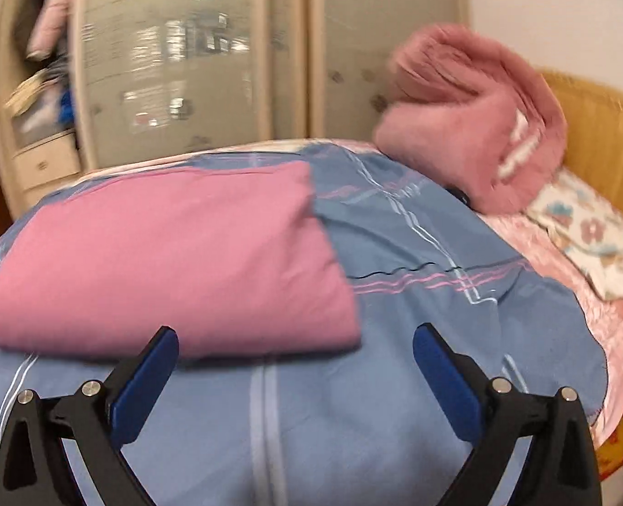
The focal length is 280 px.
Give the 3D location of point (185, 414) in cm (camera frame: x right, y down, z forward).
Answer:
(-9.9, 13.0, 18.1)

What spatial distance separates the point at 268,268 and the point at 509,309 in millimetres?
308

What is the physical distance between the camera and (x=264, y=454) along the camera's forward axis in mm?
163

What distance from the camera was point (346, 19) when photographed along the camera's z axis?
86.3 centimetres

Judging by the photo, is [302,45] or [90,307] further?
[302,45]

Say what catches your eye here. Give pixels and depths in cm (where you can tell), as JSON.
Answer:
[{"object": "bedspread", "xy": [348, 428], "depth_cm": 18.4}, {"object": "yellow headboard", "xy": [604, 131]}, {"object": "rolled pink blanket", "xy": [471, 131], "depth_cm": 57.9}, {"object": "floral pillow", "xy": [595, 237]}]

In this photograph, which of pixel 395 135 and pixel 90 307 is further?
pixel 395 135

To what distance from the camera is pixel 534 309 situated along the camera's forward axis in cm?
29.2

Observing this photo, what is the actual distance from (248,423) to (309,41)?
1227 millimetres

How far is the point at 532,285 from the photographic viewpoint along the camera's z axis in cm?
33.4

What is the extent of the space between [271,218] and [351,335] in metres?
0.128

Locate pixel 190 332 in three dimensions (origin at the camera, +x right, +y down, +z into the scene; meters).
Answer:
(-0.089, 0.060, 0.191)

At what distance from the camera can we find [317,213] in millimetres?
513

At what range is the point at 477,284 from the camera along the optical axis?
34.0cm

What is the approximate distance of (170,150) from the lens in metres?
0.995

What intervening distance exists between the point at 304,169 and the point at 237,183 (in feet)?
0.288

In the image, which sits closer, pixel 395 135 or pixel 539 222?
pixel 539 222

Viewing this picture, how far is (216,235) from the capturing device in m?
0.241
